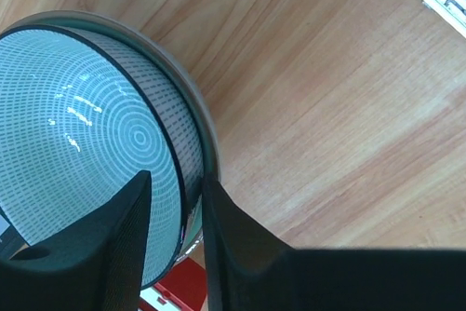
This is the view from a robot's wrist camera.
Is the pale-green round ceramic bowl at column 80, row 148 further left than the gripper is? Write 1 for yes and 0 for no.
1
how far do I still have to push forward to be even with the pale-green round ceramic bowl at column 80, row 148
Around 1.3in forward.
